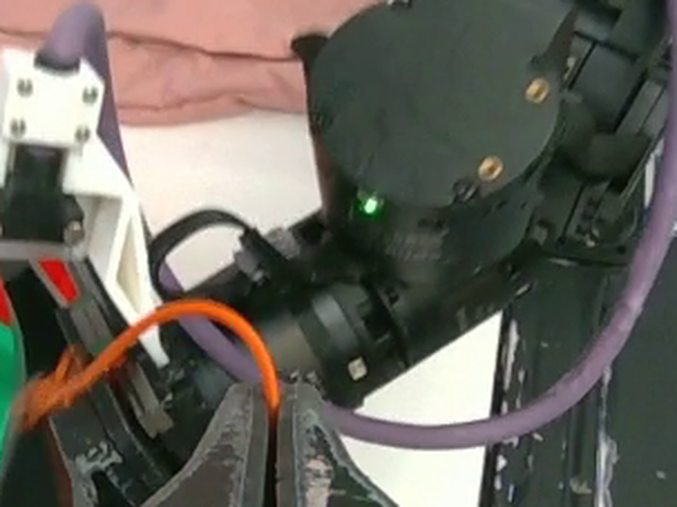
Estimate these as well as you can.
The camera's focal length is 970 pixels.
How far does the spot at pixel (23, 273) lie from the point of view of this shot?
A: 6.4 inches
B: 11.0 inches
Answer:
B: 11.0 inches
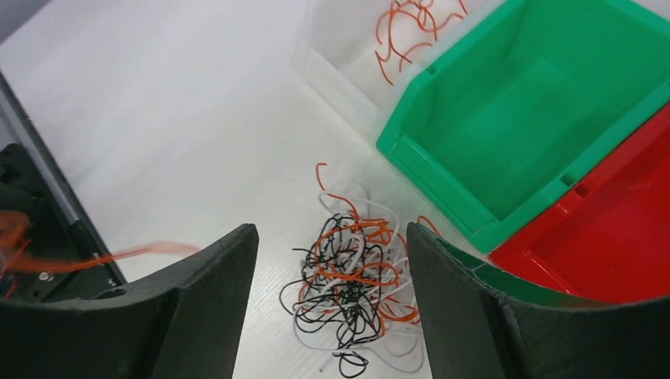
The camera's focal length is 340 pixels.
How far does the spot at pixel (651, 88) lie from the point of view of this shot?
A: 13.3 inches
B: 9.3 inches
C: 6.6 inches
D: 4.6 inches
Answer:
B: 9.3 inches
